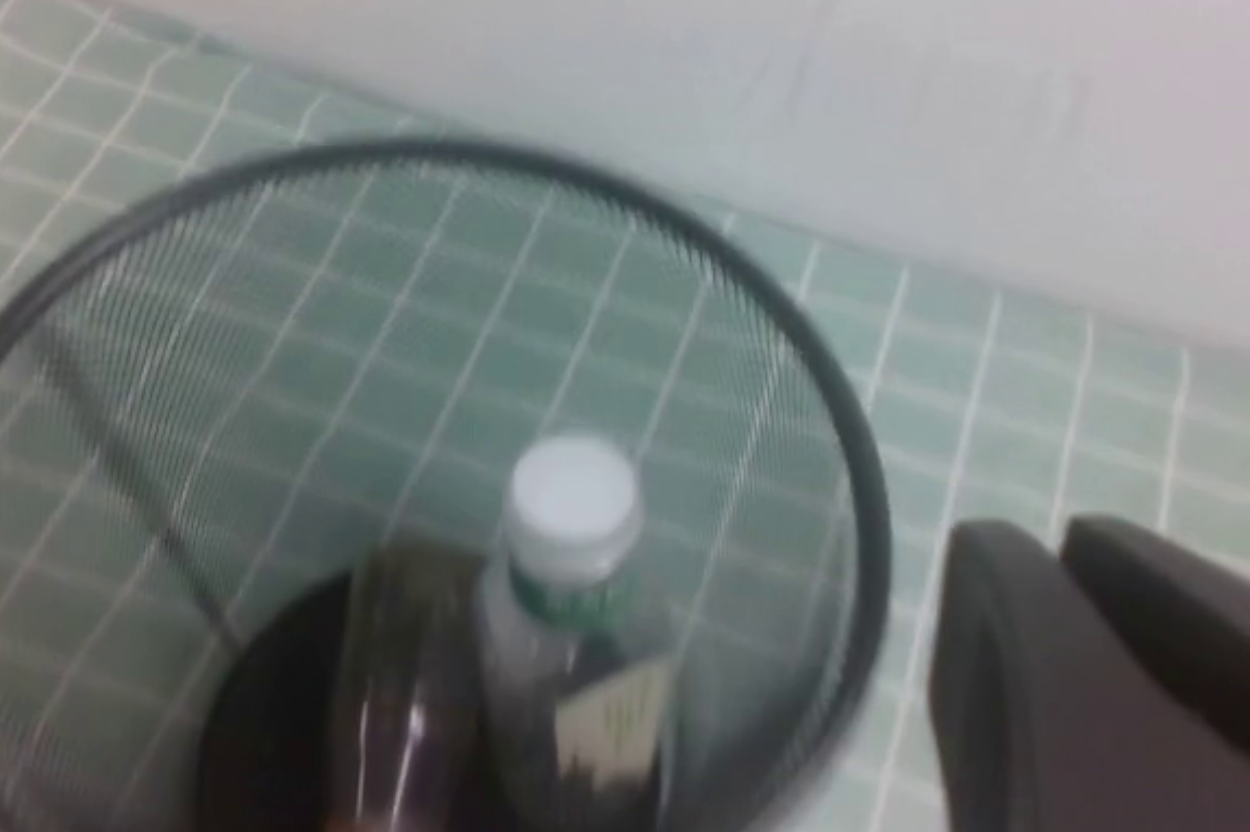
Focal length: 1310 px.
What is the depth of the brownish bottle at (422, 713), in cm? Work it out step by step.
Actual span ≈ 5.6 cm
Edges: (332, 701), (474, 721)
Span in pixels = sqrt((474 - 332)^2 + (721 - 701)^2) = 143 px
Depth = focal length * actual span / span in pixels = 1310 * 5.6 / 143 = 51.3 cm
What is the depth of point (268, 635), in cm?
56.2
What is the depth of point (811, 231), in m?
0.696
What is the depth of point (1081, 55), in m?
0.543
